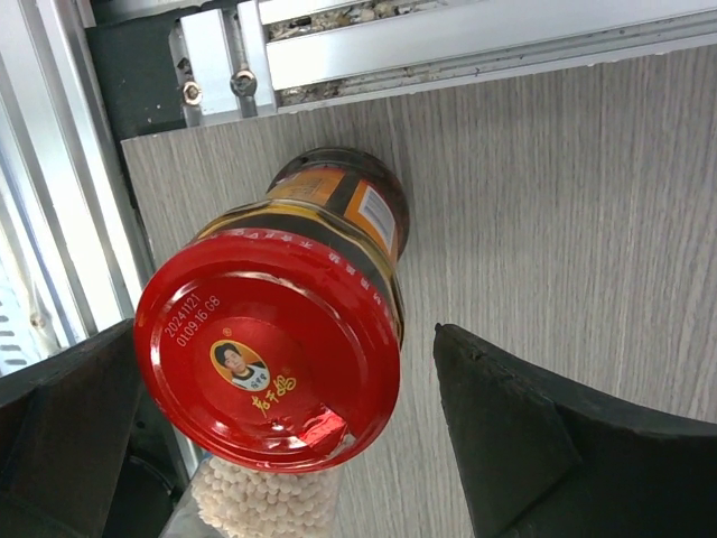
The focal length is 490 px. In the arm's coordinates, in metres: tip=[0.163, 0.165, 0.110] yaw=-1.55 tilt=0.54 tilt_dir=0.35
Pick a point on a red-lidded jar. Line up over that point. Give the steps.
Red-lidded jar: at (268, 318)
Spot straight below the gripper: (288, 329)
Offset right in the picture ≈ 0.003 m
Offset up in the picture ≈ 0.022 m
Picture right, in the arm's axes = (cos(yaw), sin(yaw)) = (cos(-1.55), sin(-1.55)) = (0.021, -1.000)
Picture up, in the arm's axes = (-sin(yaw), cos(yaw)) = (1.000, 0.021)
Move = offset right × picture right + offset up × picture up = 0.003 × (0.021, -1.000) + 0.022 × (1.000, 0.021) = (0.022, -0.003) m
Target = tip + move = (0.163, 0.165) + (0.022, -0.003) = (0.185, 0.162) m
Length of the move = √(0.022² + (-0.003)²) = 0.022 m
Lined up to begin with (within 0.02 m)? 0.022 ≥ 0.02, so no
